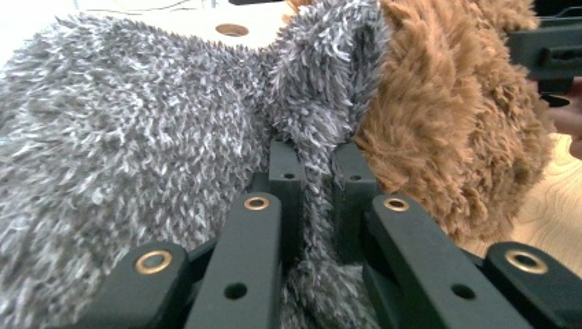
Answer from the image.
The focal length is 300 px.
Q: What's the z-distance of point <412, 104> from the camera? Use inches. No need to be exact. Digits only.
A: 5
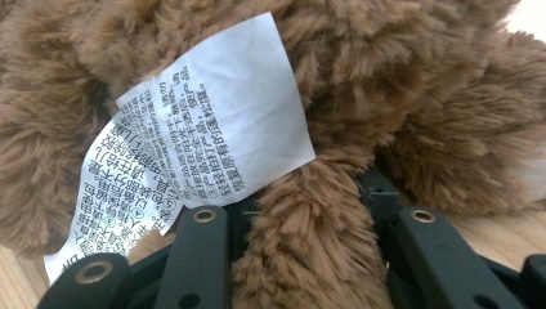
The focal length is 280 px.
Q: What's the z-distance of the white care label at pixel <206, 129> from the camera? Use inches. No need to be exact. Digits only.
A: 4
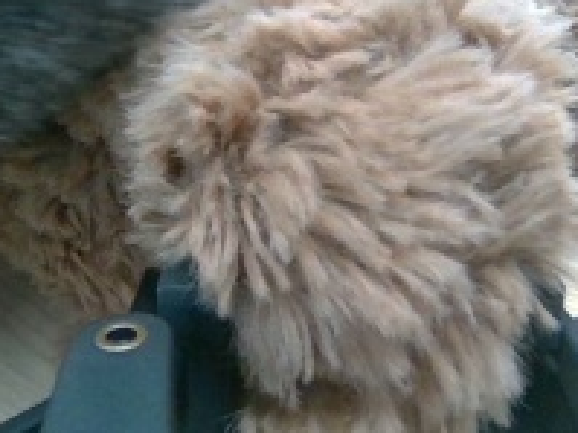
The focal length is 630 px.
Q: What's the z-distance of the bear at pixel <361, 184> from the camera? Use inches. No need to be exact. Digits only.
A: 3
